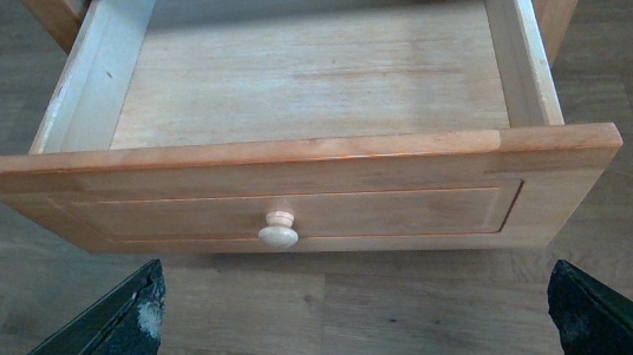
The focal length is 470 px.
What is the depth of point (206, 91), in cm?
41.7
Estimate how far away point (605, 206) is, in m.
0.608
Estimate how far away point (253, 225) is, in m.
0.319
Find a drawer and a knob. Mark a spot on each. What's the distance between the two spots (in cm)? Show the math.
Drawer: at (357, 89), depth ≈ 39.1 cm
Knob: at (278, 234), depth ≈ 28.7 cm
Gap across the image ≈ 12.1 cm
Depth gap = 39.1 - 28.7 = 10.4 cm
Total distance = sqrt(gap across the image^2 + depth gap^2) = sqrt(12.1^2 + 10.4^2) = 16.0 cm
